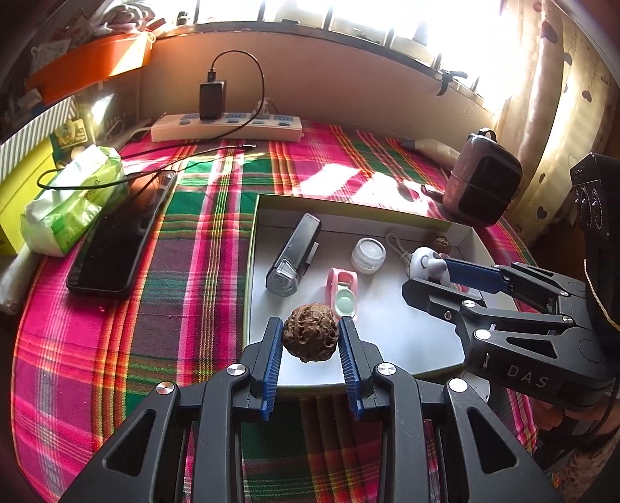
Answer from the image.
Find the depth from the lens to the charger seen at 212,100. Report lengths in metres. approximately 0.289 metres
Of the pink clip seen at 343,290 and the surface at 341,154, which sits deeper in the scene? the surface at 341,154
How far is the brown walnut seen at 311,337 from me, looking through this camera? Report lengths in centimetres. approximately 10.4 centimetres
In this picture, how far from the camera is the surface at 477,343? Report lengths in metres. approximately 0.076 metres
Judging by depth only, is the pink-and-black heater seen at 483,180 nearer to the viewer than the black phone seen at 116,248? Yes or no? no
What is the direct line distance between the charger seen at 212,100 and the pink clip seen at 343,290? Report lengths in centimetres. approximately 35.0 centimetres
